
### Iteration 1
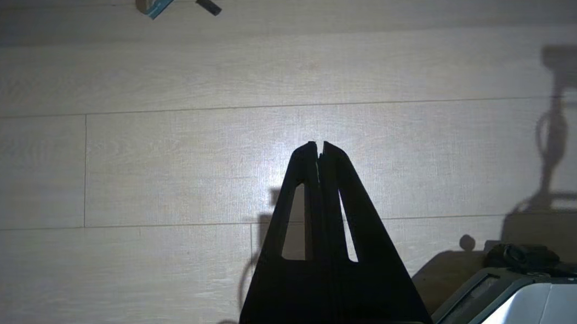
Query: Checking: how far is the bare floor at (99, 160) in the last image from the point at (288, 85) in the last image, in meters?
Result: Estimated: 0.355m.

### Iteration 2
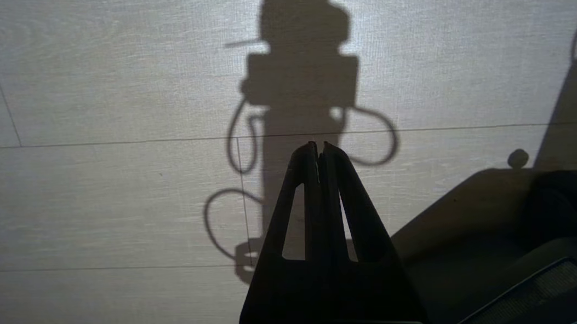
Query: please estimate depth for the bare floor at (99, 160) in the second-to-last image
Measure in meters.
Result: 0.615m, roughly.
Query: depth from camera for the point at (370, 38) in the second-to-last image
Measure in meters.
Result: Around 0.625m.
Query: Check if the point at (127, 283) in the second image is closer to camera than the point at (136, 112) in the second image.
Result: No
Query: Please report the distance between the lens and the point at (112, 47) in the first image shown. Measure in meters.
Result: The point at (112, 47) in the first image shown sits about 0.634m away.
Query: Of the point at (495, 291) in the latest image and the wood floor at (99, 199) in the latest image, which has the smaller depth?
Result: That's the point at (495, 291) in the latest image.
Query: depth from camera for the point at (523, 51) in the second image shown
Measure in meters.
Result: 0.409m, roughly.
